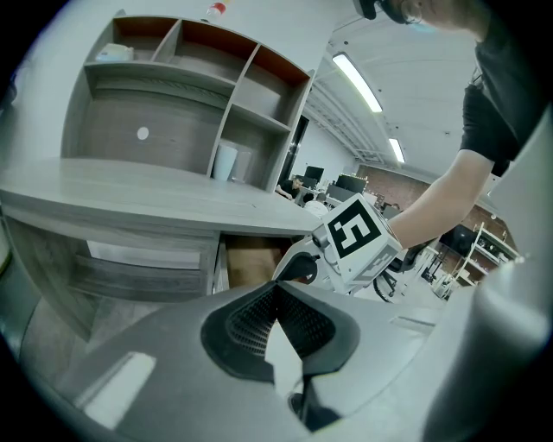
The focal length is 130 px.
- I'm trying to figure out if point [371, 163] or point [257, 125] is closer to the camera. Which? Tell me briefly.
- That would be point [257, 125].
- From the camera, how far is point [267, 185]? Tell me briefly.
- Its depth is about 0.578 metres.
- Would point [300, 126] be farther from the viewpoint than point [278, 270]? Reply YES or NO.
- YES.
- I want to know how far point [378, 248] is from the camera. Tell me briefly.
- Maybe 0.102 metres.
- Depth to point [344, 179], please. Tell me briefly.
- That's 2.417 metres.
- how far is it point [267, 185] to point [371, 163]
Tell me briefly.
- Somewhere around 5.609 metres.
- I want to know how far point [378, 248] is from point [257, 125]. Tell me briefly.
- Roughly 0.613 metres in a straight line.
